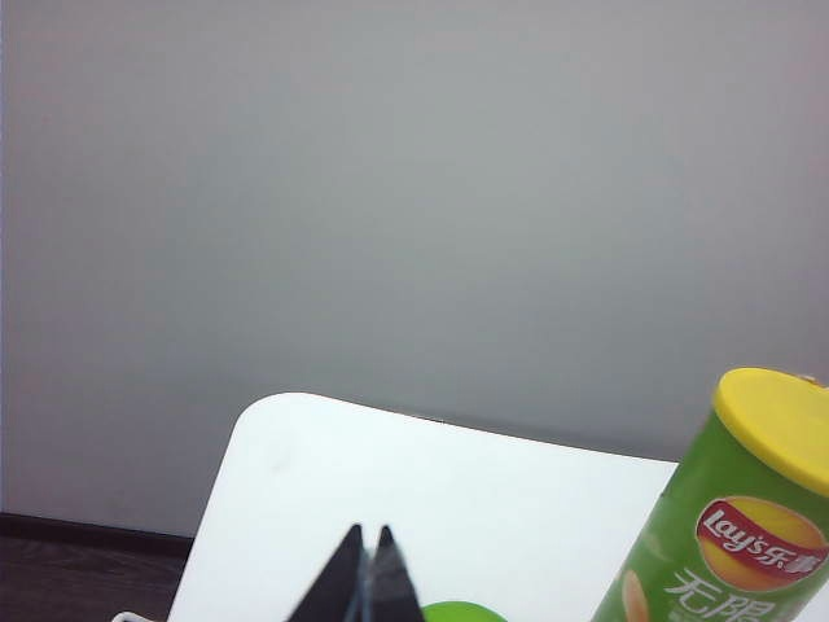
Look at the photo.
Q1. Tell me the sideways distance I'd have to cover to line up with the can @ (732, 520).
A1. right by 124 mm

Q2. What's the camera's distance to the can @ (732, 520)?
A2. about 224 mm

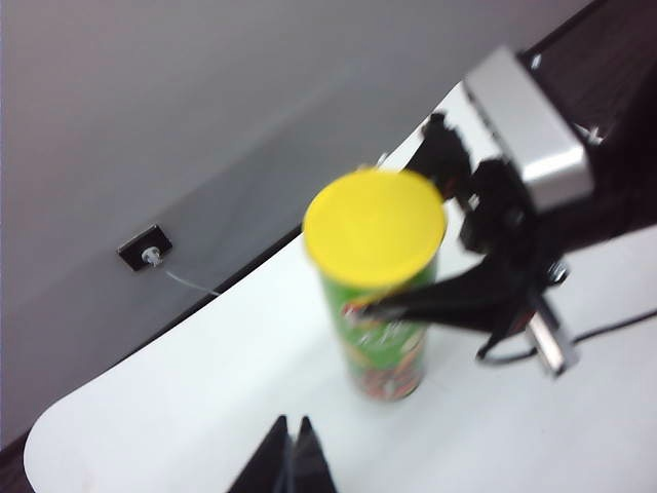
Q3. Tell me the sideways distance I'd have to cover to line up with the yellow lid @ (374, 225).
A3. right by 27 mm

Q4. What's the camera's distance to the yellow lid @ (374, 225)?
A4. about 236 mm

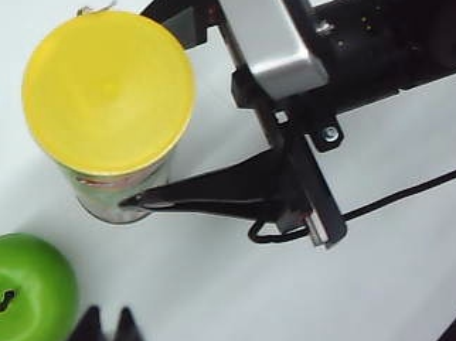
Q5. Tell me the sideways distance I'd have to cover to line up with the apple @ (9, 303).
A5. left by 85 mm

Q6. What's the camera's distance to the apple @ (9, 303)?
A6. about 371 mm

